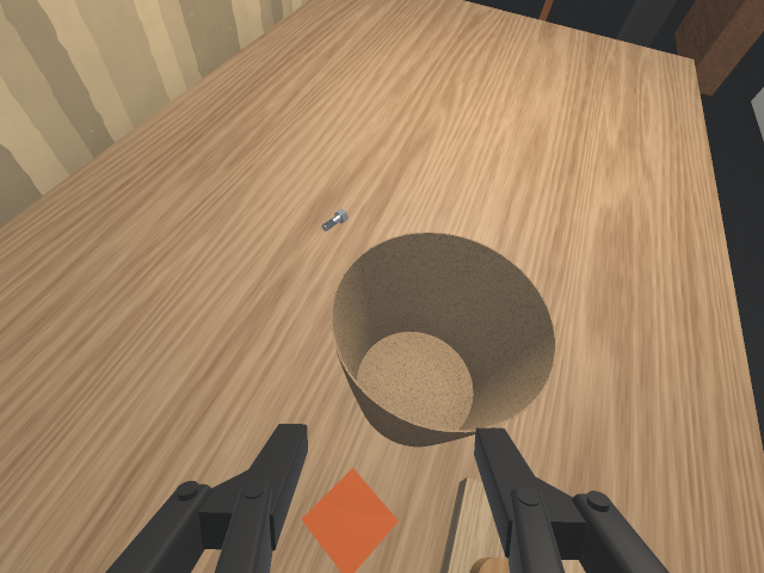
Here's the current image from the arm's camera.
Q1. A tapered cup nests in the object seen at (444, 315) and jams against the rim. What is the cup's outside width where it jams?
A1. 15.8cm

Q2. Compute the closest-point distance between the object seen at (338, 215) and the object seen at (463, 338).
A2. 15.8cm

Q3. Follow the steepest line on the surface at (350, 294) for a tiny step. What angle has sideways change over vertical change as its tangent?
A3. 8 degrees

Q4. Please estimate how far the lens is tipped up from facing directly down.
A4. 35 degrees

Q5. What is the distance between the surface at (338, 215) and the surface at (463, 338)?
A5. 22.4cm

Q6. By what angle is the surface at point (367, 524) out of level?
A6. 0 degrees

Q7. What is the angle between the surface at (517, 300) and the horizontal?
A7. 82 degrees

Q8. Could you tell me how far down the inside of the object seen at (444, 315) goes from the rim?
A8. 13.1cm

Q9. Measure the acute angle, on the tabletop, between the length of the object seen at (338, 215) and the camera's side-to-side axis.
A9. 49 degrees

